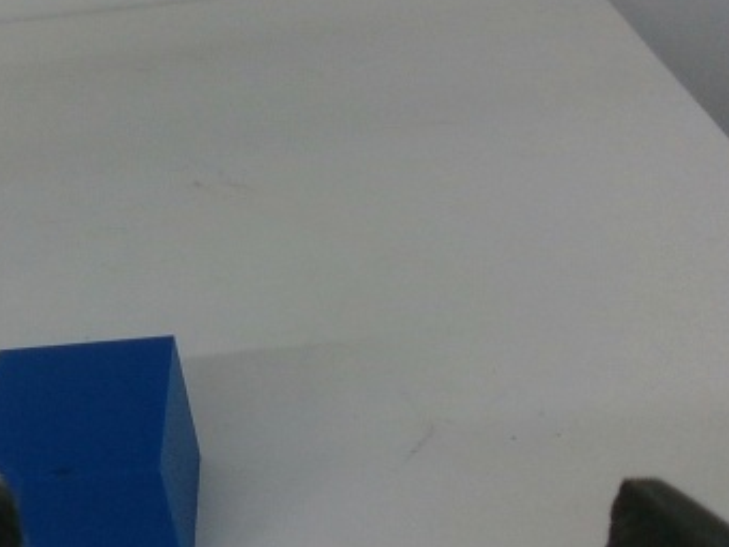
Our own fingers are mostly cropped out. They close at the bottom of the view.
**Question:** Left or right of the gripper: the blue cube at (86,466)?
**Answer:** Left.

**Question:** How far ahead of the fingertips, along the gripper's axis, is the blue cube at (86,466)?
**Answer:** 11.1 cm.

